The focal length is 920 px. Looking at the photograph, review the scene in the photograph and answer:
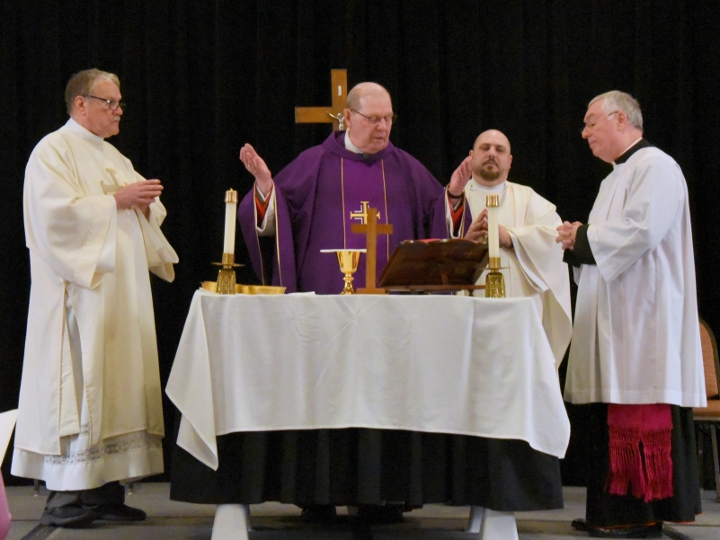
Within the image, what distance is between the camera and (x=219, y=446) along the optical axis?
146 inches

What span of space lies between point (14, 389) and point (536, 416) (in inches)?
149

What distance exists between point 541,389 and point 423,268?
0.67m

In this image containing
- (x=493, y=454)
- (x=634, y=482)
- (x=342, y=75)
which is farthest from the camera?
(x=342, y=75)

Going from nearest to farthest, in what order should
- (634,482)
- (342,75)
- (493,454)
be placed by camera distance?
1. (493,454)
2. (634,482)
3. (342,75)

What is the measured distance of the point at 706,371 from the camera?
583 cm

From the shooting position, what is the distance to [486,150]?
566 cm

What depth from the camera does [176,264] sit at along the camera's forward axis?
6031 millimetres

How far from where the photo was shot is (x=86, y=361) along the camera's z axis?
442 centimetres

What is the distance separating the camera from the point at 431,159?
6079 millimetres

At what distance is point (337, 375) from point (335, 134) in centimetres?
177

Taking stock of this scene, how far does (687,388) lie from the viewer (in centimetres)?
446

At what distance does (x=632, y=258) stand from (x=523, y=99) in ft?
6.81

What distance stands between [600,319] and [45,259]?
9.04 ft

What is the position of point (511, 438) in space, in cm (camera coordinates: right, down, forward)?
(59, 66, 360)

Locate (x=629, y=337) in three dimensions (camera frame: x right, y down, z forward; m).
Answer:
(1.31, 0.33, 4.49)

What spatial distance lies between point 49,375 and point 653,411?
2.91 m

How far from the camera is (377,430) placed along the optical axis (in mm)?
3668

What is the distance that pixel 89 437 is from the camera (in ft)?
14.3

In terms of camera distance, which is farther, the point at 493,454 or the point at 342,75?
the point at 342,75

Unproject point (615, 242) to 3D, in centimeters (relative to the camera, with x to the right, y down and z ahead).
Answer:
(123, -13, 445)

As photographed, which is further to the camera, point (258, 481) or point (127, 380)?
point (127, 380)

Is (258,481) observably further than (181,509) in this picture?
No
